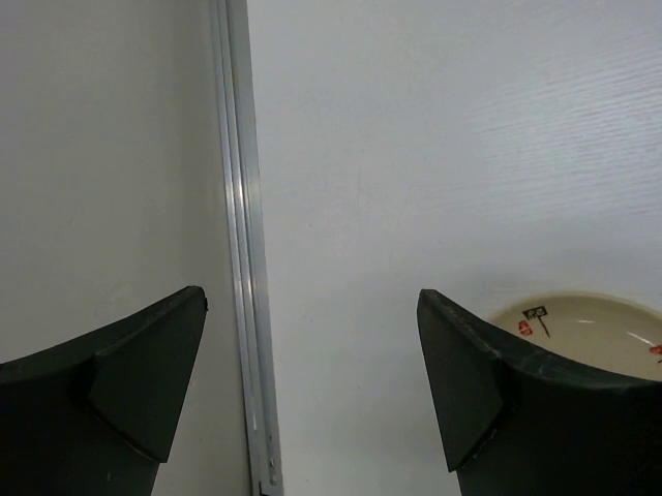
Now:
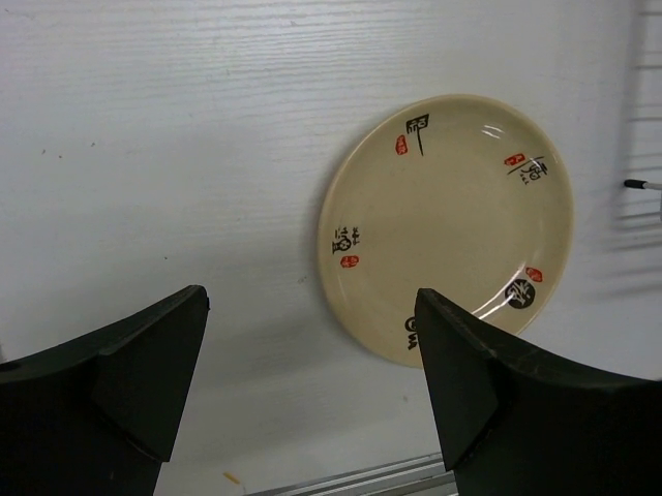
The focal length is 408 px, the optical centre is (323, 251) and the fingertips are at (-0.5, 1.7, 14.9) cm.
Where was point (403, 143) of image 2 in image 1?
[527, 326]
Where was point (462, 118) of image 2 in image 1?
[588, 311]
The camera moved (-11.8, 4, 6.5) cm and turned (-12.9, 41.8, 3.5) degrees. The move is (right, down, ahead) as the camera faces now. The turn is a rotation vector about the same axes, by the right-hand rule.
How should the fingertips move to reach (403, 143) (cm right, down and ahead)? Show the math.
Same point in image 1: (527, 326)
Lens distortion: small
With the camera's turn undone = (527, 326) rotated by (12.9, -41.8, -3.5) degrees = (211, 225)
Parallax in x = 211 - 403 = -192 px
Pixels from centre = 211 - 323 = -112 px
Depth = (focal length * move right - pixels from centre * move ahead) / parallax = (408 * (-11.8) - (-112) * 6.5) / (-192) = (-4814.4 - (-728)) / (-192) = -4086.4 / (-192) = 21.3 cm
Right of the camera = (x - centre x) * depth / focal length = (403 - 323) * 21.3 / 408 = 4.2 cm
Down from the camera = (y - centre y) * depth / focal length = (143 - 251) * 21.3 / 408 = -5.6 cm
From the fingertips = (right, down, depth) - fingertips = (4.2, -5.6, 21.3) - (-0.5, 1.7, 14.9) = (4.7, -7.3, 6.4) cm
Between the fingers? no
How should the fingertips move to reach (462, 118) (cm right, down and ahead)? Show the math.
Same point in image 1: (588, 311)
Lens distortion: small
With the camera's turn undone = (588, 311) rotated by (12.9, -41.8, -3.5) degrees = (259, 207)
Parallax in x = 259 - 462 = -203 px
Pixels from centre = 259 - 323 = -64 px
Depth = (focal length * move right - pixels from centre * move ahead) / parallax = (408 * (-11.8) - (-64) * 6.5) / (-203) = (-4814.4 - (-416)) / (-203) = -4398.4 / (-203) = 21.7 cm
Right of the camera ~ 7.5 cm
Down from the camera ~ -7.1 cm
From the fingertips = (right, down, depth) - fingertips = (7.5, -7.1, 21.7) - (-0.5, 1.7, 14.9) = (8.0, -8.8, 6.8) cm
Between the fingers? no
